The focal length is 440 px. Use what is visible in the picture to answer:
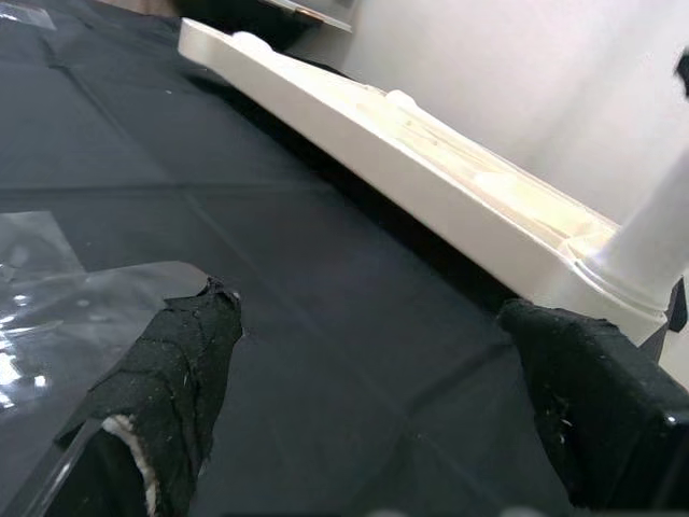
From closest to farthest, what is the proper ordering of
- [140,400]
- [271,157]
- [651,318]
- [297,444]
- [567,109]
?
[140,400]
[297,444]
[651,318]
[271,157]
[567,109]

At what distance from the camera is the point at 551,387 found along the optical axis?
8.3 cm

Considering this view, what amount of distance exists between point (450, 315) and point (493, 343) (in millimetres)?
25

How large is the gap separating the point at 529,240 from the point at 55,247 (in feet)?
0.744

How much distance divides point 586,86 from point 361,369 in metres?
0.666

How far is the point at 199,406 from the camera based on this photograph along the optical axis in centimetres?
7.3

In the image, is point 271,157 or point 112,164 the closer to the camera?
point 112,164

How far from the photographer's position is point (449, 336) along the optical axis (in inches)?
8.38

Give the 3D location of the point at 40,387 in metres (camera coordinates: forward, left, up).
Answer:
(0.114, 0.082, -0.034)

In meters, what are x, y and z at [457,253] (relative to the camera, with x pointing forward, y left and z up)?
(0.308, -0.074, 0.002)

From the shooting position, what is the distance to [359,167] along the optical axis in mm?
310

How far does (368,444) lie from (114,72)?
0.361 m

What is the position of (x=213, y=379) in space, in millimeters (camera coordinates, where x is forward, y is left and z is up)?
(79, 25, -22)

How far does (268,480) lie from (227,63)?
0.358 meters

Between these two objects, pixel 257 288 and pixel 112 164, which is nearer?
pixel 257 288

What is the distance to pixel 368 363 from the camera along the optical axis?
0.571 ft

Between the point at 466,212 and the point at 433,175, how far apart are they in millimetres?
32

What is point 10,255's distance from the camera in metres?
0.148

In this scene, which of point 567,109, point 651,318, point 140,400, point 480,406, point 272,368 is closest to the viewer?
point 140,400

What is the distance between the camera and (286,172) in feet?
1.035

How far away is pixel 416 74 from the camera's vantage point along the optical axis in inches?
31.91

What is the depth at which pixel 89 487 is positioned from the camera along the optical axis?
5.3 cm

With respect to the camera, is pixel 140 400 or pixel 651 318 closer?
pixel 140 400
